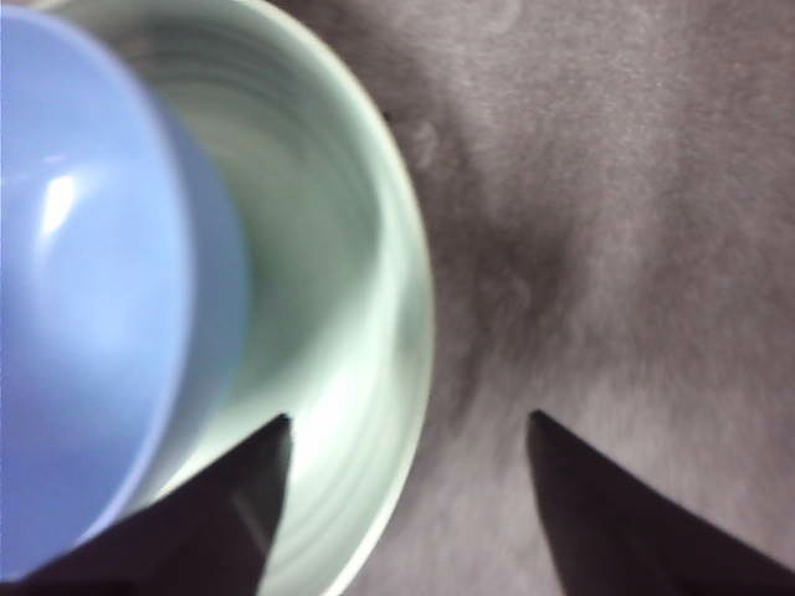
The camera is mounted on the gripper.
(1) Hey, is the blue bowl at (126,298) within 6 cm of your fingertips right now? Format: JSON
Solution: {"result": false}
